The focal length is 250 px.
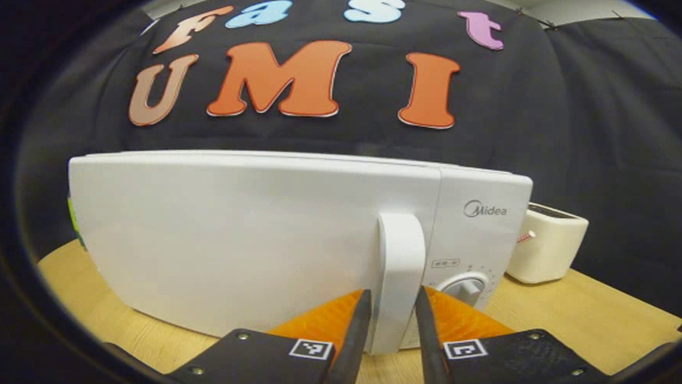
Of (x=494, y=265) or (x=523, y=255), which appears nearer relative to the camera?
(x=494, y=265)

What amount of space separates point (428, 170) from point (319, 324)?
109 mm

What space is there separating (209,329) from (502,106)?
3.194 ft

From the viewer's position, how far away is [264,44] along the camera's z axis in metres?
0.618

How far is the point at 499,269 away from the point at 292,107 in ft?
2.185

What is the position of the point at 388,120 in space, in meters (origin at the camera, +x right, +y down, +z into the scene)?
(0.133, -0.237, 0.683)

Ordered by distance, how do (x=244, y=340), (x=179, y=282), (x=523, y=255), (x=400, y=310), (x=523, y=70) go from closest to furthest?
(x=244, y=340) < (x=400, y=310) < (x=179, y=282) < (x=523, y=255) < (x=523, y=70)

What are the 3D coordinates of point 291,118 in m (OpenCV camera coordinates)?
(-0.147, -0.234, 0.670)

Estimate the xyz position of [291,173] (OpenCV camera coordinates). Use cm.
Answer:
(-2.7, -1.1, 13.2)

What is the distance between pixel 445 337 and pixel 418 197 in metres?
0.086

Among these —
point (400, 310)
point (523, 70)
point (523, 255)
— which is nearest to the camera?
point (400, 310)

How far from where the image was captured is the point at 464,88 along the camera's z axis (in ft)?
2.189

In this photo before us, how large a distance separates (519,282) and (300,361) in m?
0.415

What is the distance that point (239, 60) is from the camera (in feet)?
2.043

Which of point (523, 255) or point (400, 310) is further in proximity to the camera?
point (523, 255)

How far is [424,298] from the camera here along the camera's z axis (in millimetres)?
125

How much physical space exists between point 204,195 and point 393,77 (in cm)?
68.8

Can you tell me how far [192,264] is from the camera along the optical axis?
0.151 m

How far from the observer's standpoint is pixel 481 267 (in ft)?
0.495

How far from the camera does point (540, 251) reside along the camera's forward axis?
0.922 feet

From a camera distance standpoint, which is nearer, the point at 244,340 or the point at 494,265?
the point at 244,340

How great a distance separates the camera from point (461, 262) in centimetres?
14.8

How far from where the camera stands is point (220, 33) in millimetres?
613
